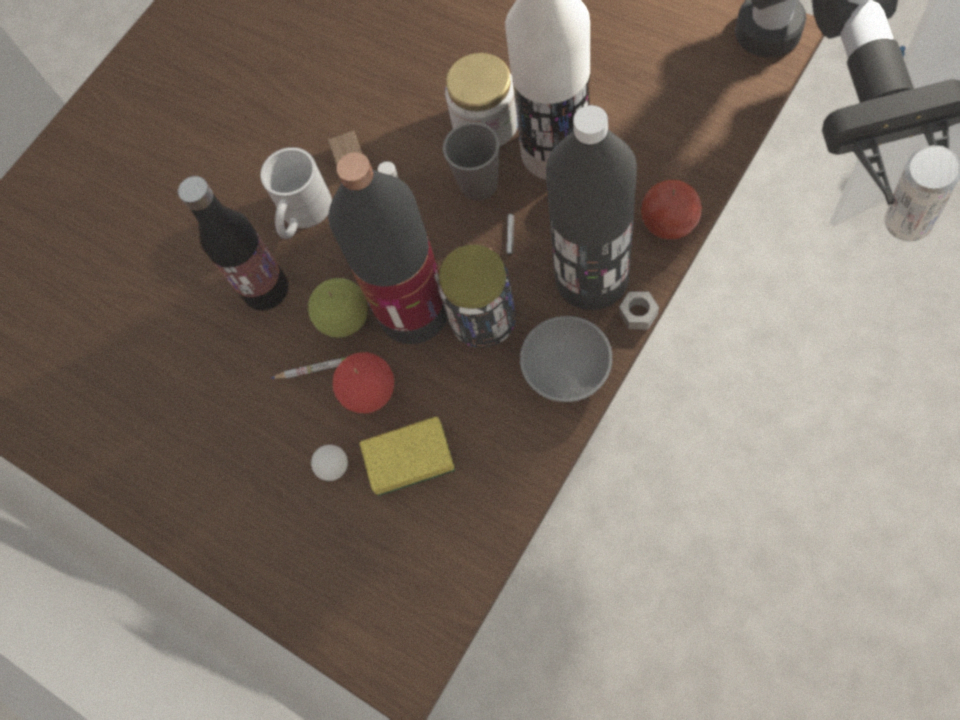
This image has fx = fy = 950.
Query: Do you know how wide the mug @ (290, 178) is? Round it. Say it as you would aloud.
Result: six centimetres
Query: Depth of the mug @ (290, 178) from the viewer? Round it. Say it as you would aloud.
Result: one hundred twenty-one centimetres
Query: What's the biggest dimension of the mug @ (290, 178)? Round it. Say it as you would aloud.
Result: ten centimetres
